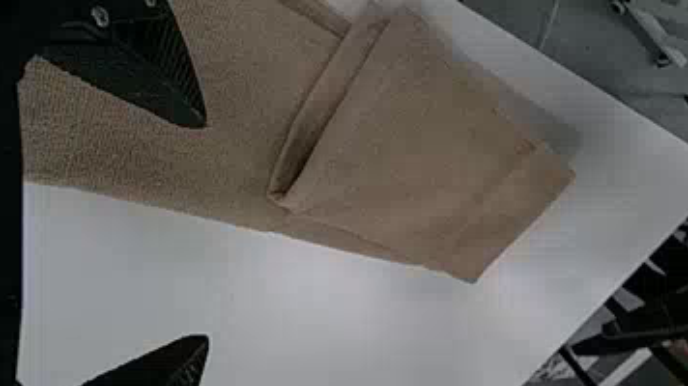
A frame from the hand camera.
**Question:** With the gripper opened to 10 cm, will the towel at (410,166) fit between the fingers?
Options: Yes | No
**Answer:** No

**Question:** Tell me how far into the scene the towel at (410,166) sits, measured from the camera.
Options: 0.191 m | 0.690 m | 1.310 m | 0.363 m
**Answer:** 0.363 m

